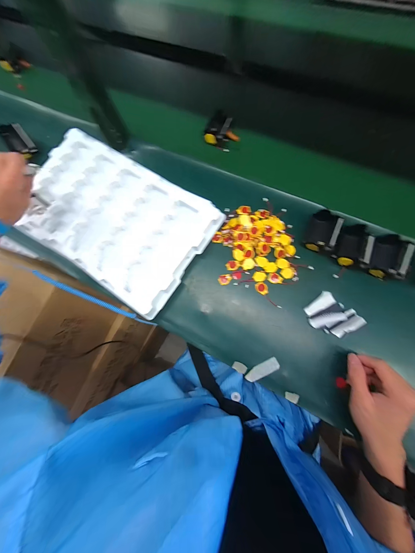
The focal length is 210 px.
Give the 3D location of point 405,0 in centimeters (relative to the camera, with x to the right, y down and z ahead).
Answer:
(49.6, -69.2, 51.6)

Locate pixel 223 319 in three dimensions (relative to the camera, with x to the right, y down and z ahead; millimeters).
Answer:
(30, 82, 398)

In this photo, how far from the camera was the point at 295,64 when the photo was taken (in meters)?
0.776

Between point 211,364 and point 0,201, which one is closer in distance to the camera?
point 0,201

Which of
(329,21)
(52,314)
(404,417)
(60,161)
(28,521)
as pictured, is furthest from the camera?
(329,21)

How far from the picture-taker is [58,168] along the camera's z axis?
480 mm

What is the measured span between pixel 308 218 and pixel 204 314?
276 mm

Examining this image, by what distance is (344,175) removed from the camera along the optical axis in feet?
1.706

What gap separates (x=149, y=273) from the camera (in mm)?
400

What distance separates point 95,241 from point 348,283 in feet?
1.691

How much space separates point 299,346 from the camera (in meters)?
0.369

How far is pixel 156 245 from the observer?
0.414 m

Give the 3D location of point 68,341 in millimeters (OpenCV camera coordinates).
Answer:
(-322, 150, 476)

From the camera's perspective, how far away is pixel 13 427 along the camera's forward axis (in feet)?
0.644

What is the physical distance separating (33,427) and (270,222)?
449 mm

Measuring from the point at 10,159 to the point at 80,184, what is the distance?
142mm

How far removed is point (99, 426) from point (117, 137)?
21.06 inches

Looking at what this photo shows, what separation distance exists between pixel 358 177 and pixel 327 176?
0.081 meters

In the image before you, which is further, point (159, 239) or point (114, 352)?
point (114, 352)

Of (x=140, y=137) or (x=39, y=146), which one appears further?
(x=140, y=137)

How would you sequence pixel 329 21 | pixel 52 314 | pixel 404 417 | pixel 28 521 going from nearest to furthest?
1. pixel 28 521
2. pixel 404 417
3. pixel 52 314
4. pixel 329 21

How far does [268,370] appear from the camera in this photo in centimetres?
36.6

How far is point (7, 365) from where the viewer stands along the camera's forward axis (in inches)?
14.19
